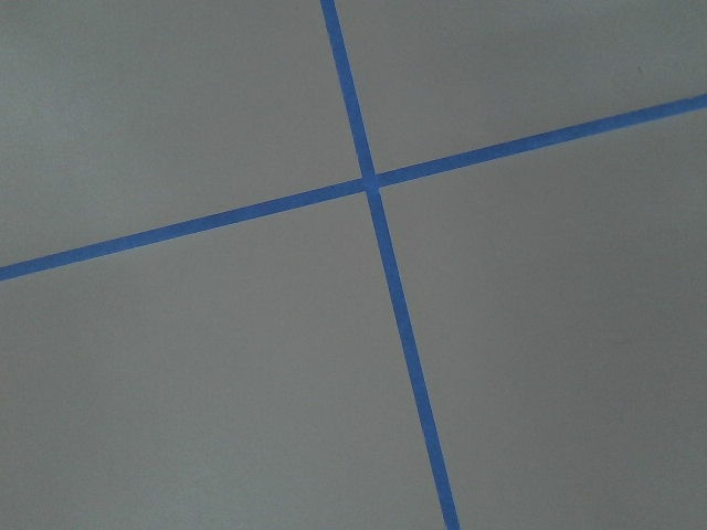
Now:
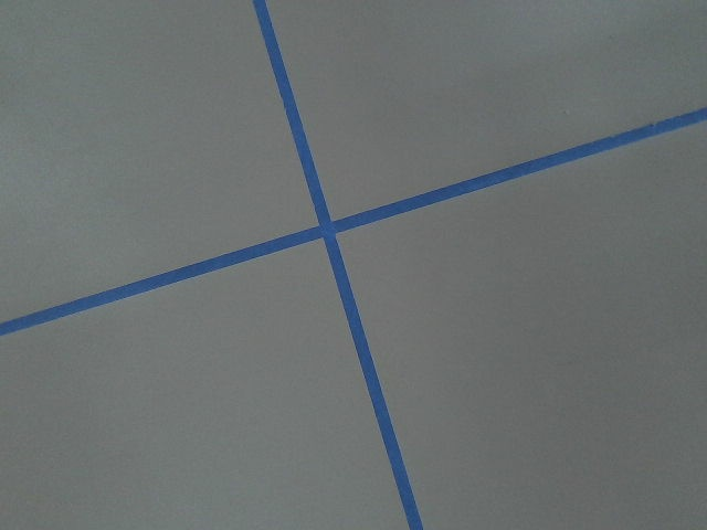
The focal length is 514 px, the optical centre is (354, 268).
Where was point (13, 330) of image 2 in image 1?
[26, 272]
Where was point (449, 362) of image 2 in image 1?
[494, 334]
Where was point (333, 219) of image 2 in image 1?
[377, 171]
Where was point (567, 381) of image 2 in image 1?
[620, 361]
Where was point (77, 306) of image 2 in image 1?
[96, 250]
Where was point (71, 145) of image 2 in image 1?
[94, 74]
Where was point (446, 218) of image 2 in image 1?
[502, 177]
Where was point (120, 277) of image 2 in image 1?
[143, 222]
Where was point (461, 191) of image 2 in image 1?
[520, 149]
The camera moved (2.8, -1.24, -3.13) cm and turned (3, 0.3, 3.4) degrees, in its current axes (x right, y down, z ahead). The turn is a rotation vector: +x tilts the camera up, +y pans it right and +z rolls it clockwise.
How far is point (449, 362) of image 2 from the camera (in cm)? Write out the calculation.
Match in image 1: (494, 334)
Lens distortion: small
With the camera's turn undone = (494, 334) rotated by (-3, -0.3, -3.4) degrees = (497, 353)
Parallax in x = 497 - 449 = 48 px
Pixels from centre = 497 - 354 = 143 px
Depth = (focal length · move right - pixels from centre · move ahead) / parallax = (514 · 2.8 - 143 · (-3.13)) / 48 = (1439.2 - (-447.59)) / 48 = 1886.79 / 48 = 39.3 cm
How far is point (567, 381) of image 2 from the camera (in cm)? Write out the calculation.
Match in image 1: (620, 361)
Lens distortion: small
With the camera's turn undone = (620, 361) rotated by (-3, -0.3, -3.4) degrees = (625, 373)
Parallax in x = 625 - 567 = 58 px
Pixels from centre = 625 - 354 = 271 px
Depth = (focal length · move right - pixels from centre · move ahead) / parallax = (514 · 2.8 - 271 · (-3.13)) / 58 = (1439.2 - (-848.23)) / 58 = 2287.43 / 58 = 39.4 cm
